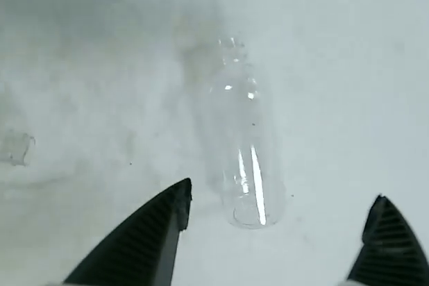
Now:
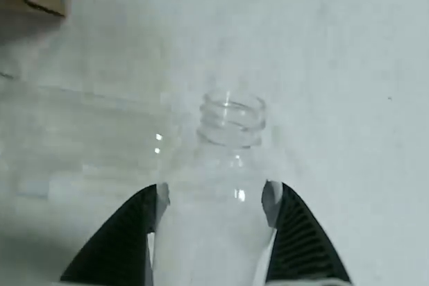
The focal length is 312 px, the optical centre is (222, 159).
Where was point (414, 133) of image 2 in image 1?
[279, 166]
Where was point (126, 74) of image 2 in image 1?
out of view
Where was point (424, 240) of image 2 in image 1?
[284, 269]
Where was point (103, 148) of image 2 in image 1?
out of view
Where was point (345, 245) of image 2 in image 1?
[206, 270]
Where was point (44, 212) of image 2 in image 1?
out of view
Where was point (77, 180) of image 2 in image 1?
out of view
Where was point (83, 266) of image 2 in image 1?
on the gripper
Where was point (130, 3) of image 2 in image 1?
out of view
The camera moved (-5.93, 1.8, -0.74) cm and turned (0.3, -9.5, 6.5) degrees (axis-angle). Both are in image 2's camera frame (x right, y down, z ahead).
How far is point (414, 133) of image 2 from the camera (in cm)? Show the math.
Same point in image 1: (279, 166)
Lens distortion: small
With the camera's turn undone = (279, 166) rotated by (-0.3, 9.5, -6.5) degrees = (335, 158)
Disparity in x = 335 - 414 = -79 px
Pixels from centre = 335 - 222 = 113 px
Depth = (focal length · move right - pixels from centre · move ahead) / disparity = (312 · (-5.93) - 113 · (-0.74)) / (-79) = (-1850.16 - (-83.62)) / (-79) = -1766.54 / (-79) = 22.4 cm
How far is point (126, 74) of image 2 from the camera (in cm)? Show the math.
Same point in image 1: out of view, so can't triangulate
Estimated depth ≈ 20.5 cm
